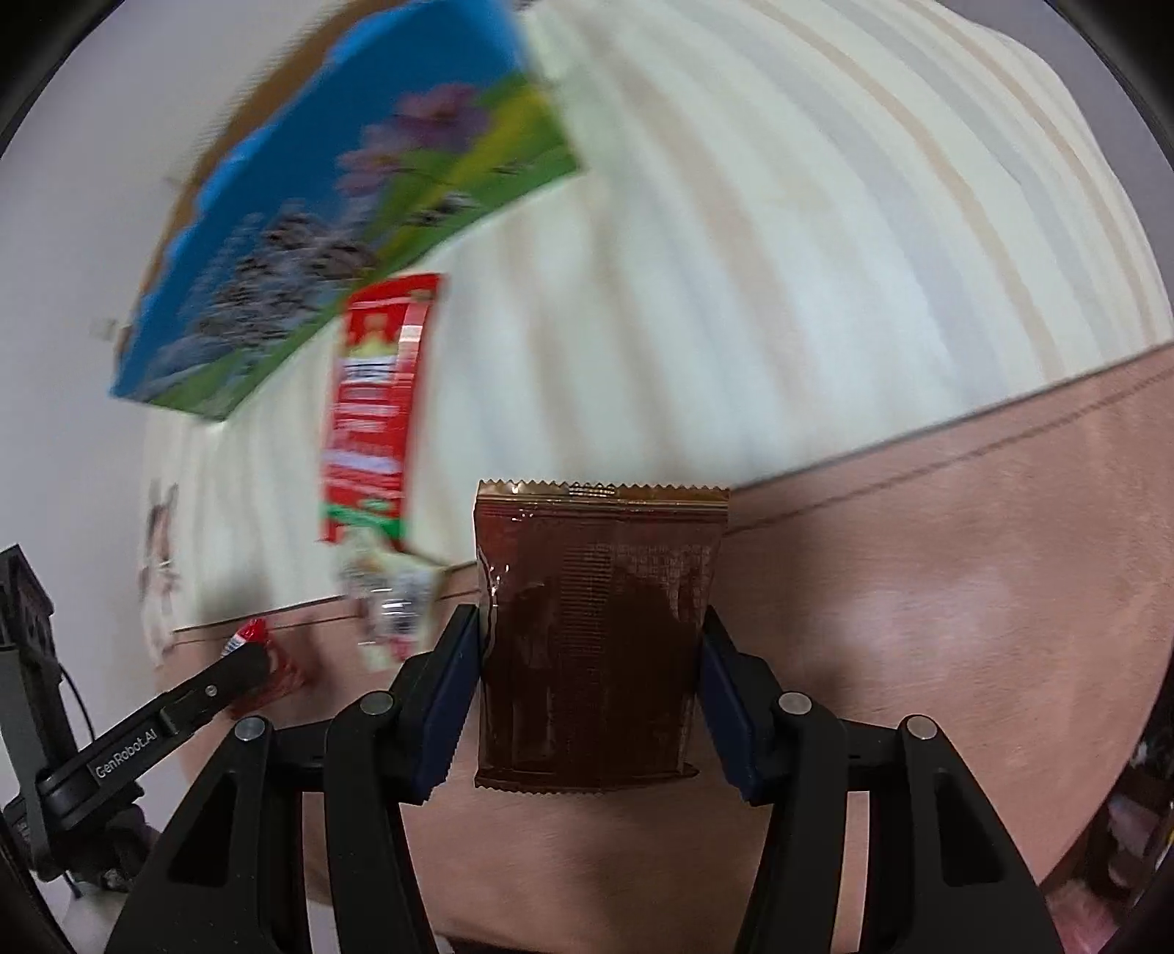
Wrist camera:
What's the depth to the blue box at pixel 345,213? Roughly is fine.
About 139 mm
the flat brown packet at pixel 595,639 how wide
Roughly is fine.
About 52 mm
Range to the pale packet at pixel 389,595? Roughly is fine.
About 191 mm
